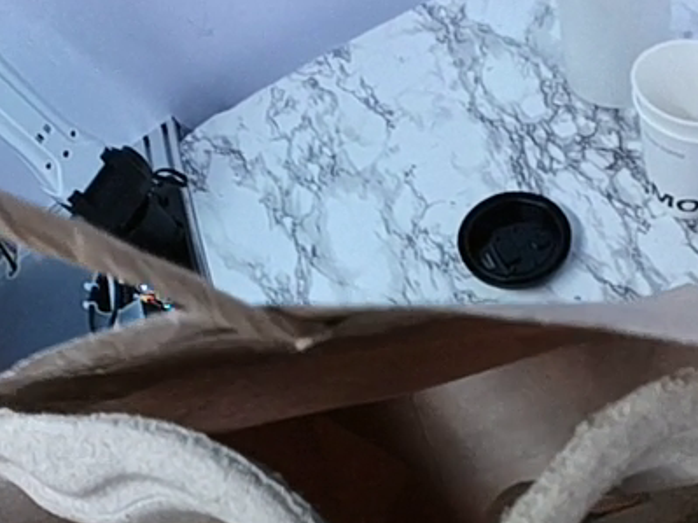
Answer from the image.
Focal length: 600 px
In the frame, the black lid relative to the lidless white cup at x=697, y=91 is on the left.
Vertical direction in the photo, the black lid to the lidless white cup: up.
